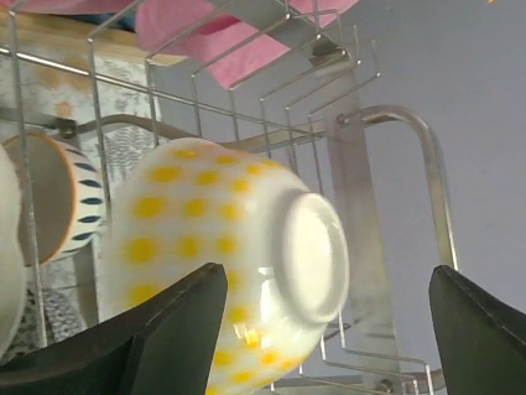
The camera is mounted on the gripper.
Input: how far is the white bowl at pixel column 198, row 203 off the gripper centerline, left or right? Use metres.
Output: Left by 0.046 m
Input: How far forward along the gripper's axis does the white bowl at pixel column 198, row 203 sit relative to the gripper's fingertips? Use metres.
Output: 0.032 m
